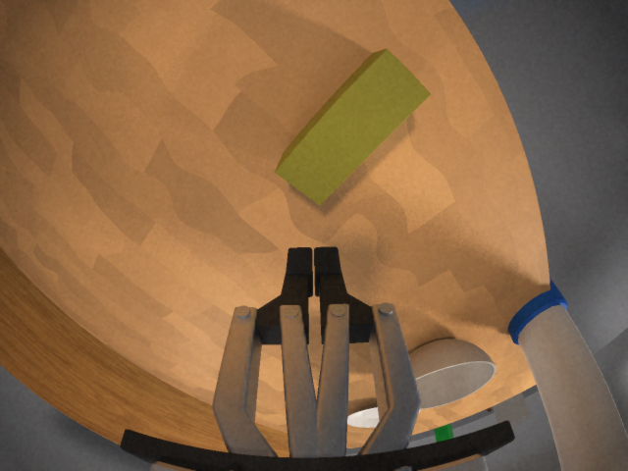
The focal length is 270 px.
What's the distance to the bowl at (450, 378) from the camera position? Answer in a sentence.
The estimated depth of the bowl at (450, 378) from the camera is 0.302 m.
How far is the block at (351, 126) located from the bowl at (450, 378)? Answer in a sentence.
The direct distance between the block at (351, 126) and the bowl at (450, 378) works out to 0.348 m.
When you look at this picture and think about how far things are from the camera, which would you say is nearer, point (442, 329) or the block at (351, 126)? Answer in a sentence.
The nearer to the camera, of point (442, 329) and the block at (351, 126), is the block at (351, 126).
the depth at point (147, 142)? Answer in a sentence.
Point (147, 142) appears at a camera distance of 0.161 m.
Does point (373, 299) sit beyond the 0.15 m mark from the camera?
yes
